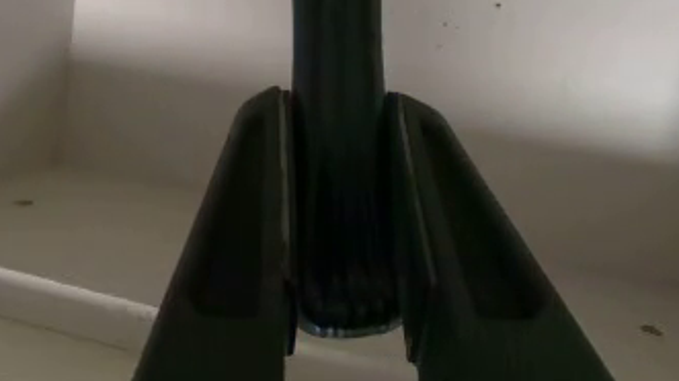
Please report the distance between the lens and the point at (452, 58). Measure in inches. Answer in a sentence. Looking through the camera, the point at (452, 58) is about 12.2 inches away.
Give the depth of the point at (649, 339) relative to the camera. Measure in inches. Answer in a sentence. The distance between the lens and the point at (649, 339) is 9.7 inches.
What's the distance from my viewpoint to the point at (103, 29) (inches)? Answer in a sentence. The distance from the camera to the point at (103, 29) is 13.2 inches.
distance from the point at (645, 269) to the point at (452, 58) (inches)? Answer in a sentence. Measured point to point, the point at (645, 269) and the point at (452, 58) are 5.2 inches apart.
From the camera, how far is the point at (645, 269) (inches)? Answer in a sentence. Measured from the camera, the point at (645, 269) is 12.7 inches away.
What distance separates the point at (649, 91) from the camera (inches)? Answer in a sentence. The point at (649, 91) appears at a camera distance of 12.0 inches.
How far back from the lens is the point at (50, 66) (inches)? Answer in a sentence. The z-distance from the camera to the point at (50, 66) is 12.7 inches.
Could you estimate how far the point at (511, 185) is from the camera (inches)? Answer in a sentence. Seen from the camera, the point at (511, 185) lies at a depth of 12.6 inches.
